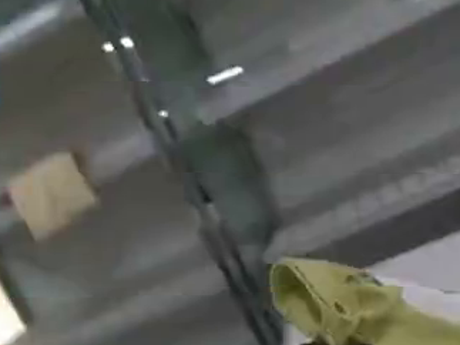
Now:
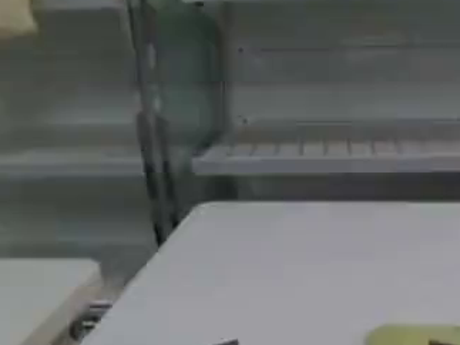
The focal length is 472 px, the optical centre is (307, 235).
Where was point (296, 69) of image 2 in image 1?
[321, 135]
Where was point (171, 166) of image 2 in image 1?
[246, 265]
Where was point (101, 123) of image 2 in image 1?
[171, 253]
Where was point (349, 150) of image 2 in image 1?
[400, 187]
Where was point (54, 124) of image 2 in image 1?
[133, 270]
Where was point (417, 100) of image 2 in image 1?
[443, 114]
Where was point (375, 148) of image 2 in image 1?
[423, 176]
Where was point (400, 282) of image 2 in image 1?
out of view
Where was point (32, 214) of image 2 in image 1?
out of view
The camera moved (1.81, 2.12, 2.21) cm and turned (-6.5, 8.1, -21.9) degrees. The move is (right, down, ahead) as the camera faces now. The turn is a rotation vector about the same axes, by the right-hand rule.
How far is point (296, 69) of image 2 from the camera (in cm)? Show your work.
Match in image 1: (321, 135)
Lens distortion: small
Corrected for the turn = (321, 135) rotated by (6.5, -8.1, 21.9) degrees = (303, 79)
Parallax in y = 79 - 69 = 10 px
Pixels from centre = 79 - 235 = -156 px
Depth = (focal length · move down - pixels from centre · move ahead) / parallax = (472 · 2.12 - (-156) · 2.21) / 10 = (1000.64 - (-344.76)) / 10 = 1345.4 / 10 = 134.5 cm
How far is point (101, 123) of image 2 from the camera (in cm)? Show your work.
Match in image 1: (171, 253)
Lens distortion: small
Corrected for the turn = (171, 253) rotated by (6.5, -8.1, 21.9) degrees = (109, 132)
Parallax in y = 132 - 123 = 9 px, too small to triangulate
Depth ≈ 140.2 cm
